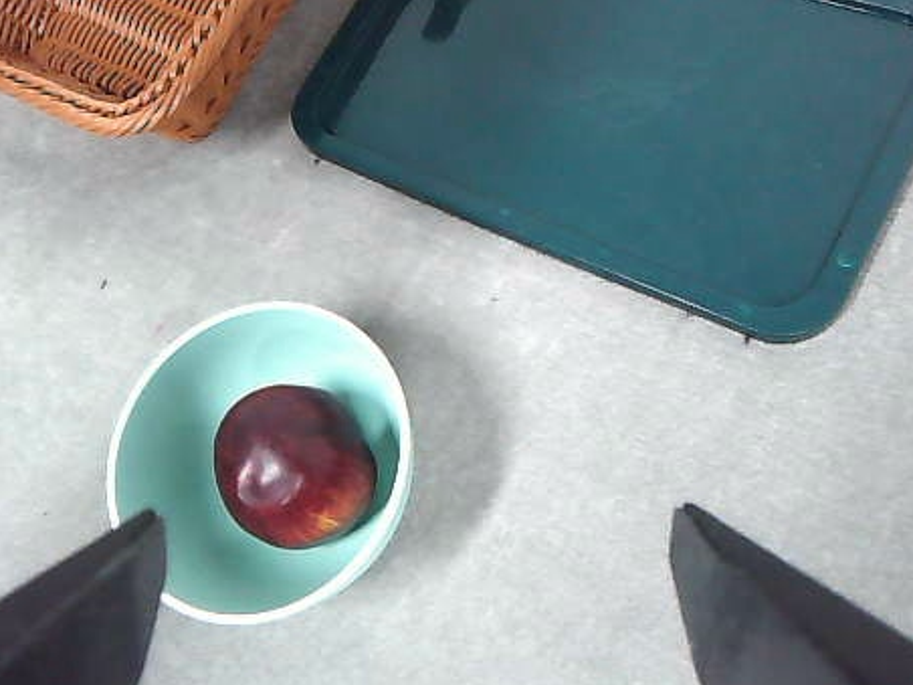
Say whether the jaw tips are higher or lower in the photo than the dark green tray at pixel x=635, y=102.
lower
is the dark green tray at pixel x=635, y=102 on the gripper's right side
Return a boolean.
true
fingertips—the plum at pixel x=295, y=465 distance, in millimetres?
211 mm
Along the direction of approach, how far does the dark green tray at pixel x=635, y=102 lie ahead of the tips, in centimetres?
30.7 cm
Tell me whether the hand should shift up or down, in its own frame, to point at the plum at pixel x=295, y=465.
down
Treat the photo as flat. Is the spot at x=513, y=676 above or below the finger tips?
below
